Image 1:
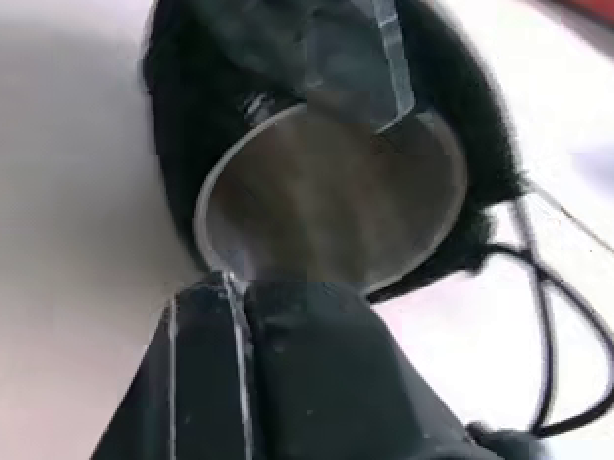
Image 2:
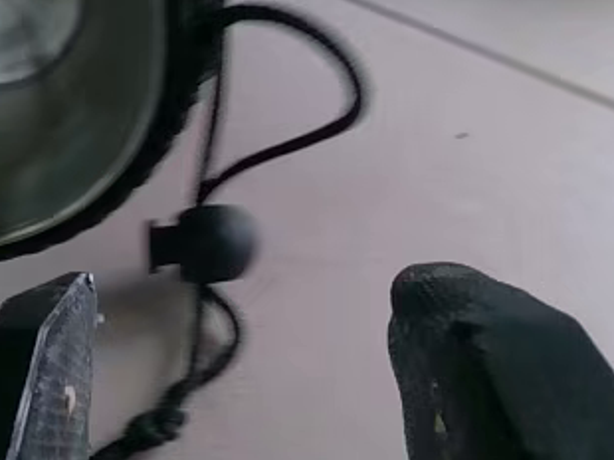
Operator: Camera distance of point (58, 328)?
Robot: 7.7 cm.
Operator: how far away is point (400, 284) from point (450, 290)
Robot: 1.1 cm.
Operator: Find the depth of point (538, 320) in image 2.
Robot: 7.8 cm.
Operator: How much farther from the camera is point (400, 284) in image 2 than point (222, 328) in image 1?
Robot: 2.5 cm.
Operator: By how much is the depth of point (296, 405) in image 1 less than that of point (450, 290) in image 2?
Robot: 2.1 cm.
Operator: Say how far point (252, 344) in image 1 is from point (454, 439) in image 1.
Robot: 2.0 cm.
